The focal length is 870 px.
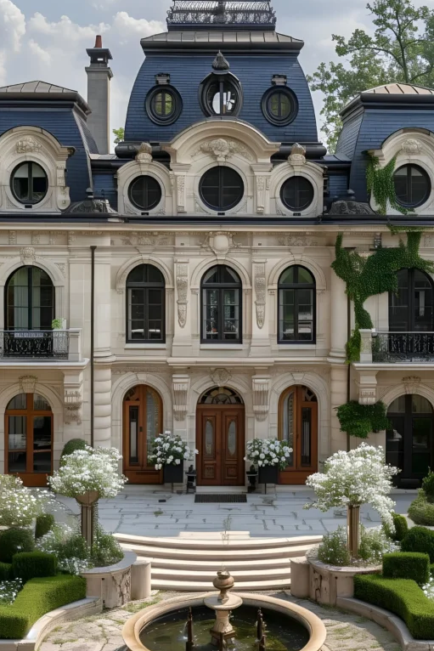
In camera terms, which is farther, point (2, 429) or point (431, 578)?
point (2, 429)

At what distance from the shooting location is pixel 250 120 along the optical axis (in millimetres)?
29770

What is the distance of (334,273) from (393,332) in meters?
2.79

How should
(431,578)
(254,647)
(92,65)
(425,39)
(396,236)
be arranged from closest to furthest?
1. (254,647)
2. (431,578)
3. (396,236)
4. (92,65)
5. (425,39)

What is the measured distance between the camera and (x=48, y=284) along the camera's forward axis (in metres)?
28.9

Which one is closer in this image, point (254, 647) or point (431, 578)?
point (254, 647)

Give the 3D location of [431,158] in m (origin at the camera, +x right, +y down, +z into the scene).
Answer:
(7.05, -5.50, 28.60)

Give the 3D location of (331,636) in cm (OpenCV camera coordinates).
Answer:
(246, 665, 1860)

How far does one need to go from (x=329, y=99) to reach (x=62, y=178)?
21.9m

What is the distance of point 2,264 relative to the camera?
2863 centimetres

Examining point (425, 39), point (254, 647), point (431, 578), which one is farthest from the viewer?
point (425, 39)

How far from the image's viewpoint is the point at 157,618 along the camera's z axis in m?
18.3

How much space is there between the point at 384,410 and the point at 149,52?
14666mm

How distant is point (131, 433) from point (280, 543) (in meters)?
8.22

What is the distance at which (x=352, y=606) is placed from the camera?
19831 millimetres

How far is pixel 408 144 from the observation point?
2845 centimetres

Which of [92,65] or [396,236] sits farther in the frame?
[92,65]

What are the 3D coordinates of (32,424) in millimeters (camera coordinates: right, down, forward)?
(-6120, 3285, 28837)

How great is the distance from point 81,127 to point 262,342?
9.61m

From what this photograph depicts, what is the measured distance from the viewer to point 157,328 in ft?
97.1

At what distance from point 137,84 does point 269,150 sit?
17.6 ft

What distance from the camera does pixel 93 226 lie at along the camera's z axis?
28011 mm

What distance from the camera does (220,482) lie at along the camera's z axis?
29.6 m
